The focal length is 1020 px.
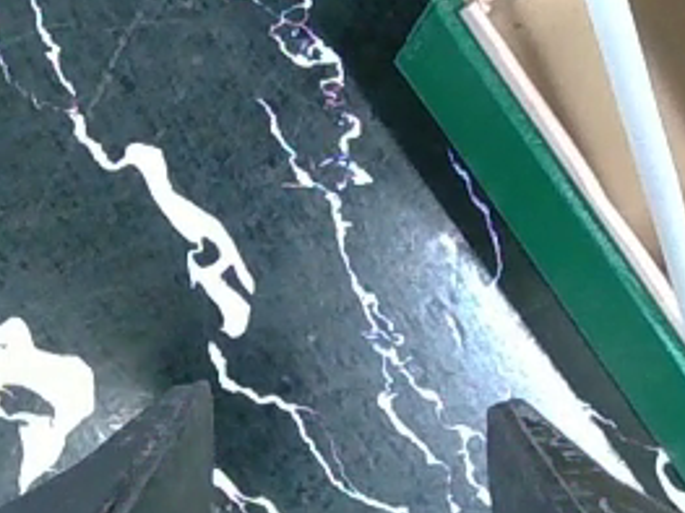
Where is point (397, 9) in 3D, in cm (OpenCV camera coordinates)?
(1.4, -6.1, 25.4)

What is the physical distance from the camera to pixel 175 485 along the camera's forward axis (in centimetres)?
11.9

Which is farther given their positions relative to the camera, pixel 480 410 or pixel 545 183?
pixel 480 410

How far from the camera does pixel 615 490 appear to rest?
0.104m

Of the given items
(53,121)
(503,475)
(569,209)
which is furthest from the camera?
(53,121)

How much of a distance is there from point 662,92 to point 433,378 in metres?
0.091

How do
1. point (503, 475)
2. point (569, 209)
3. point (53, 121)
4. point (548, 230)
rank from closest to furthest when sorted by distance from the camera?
point (503, 475) → point (569, 209) → point (548, 230) → point (53, 121)

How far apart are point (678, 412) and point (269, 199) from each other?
10.8 cm

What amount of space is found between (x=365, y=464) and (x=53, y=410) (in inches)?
3.05

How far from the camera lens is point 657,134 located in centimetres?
15.7

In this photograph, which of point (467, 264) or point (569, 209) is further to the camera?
point (467, 264)

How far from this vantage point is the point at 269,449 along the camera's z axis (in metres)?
0.250

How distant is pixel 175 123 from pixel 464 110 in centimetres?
7.1

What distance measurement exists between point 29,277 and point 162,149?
0.146 feet

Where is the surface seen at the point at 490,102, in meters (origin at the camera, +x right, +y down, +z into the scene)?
(0.030, -0.031, 0.208)

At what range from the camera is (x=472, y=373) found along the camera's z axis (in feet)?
0.834

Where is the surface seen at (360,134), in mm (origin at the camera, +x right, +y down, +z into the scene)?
(5, -30, 253)

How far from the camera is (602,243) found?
0.653 ft

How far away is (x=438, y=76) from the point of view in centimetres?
22.7

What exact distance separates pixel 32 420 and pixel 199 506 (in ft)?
0.403

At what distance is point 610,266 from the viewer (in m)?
0.201

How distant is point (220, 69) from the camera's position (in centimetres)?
25.1

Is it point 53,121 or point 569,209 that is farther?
point 53,121
